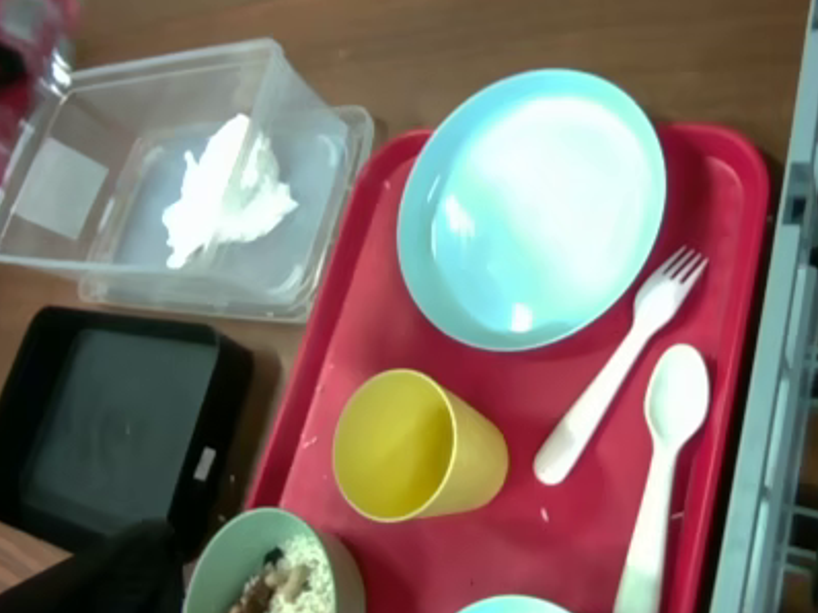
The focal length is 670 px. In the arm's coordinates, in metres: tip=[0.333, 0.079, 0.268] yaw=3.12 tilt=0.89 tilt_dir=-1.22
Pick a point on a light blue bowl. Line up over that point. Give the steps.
Light blue bowl: pixel (537, 184)
Going straight down, the gripper lands at: (725, 569)
Gap right in the image ≈ -0.093 m
Gap up in the image ≈ 0.238 m
Image right, in the arm's axes = (cos(yaw), sin(yaw)) = (cos(3.12), sin(3.12)) = (-1.000, 0.022)
Image up, in the arm's axes = (-sin(yaw), cos(yaw)) = (-0.022, -1.000)
Move = gap right * image right + gap up * image up = -0.093 * (-1.000, 0.022) + 0.238 * (-0.022, -1.000) = (0.088, -0.240) m
Goal = tip + move = (0.333, 0.079) + (0.088, -0.240) = (0.421, -0.161) m
Distance to move = sqrt(0.088^2 + (-0.240)^2) = 0.256 m
Lined up already (within 0.02 m)? 0.256 >= 0.02, so no
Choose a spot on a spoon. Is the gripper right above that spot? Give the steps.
Spoon: pixel (679, 381)
Going straight down, the gripper lands at: (725, 569)
Gap right in the image ≈ -0.013 m
Gap up in the image ≈ 0.094 m
Image right, in the arm's axes = (cos(yaw), sin(yaw)) = (cos(3.12), sin(3.12)) = (-1.000, 0.022)
Image up, in the arm's axes = (-sin(yaw), cos(yaw)) = (-0.022, -1.000)
Move = gap right * image right + gap up * image up = -0.013 * (-1.000, 0.022) + 0.094 * (-0.022, -1.000) = (0.011, -0.094) m
Goal = tip + move = (0.333, 0.079) + (0.011, -0.094) = (0.344, -0.015) m
Distance to move = sqrt(0.011^2 + (-0.094)^2) = 0.095 m
Lined up (within 0.02 m)? 0.095 >= 0.02, so no
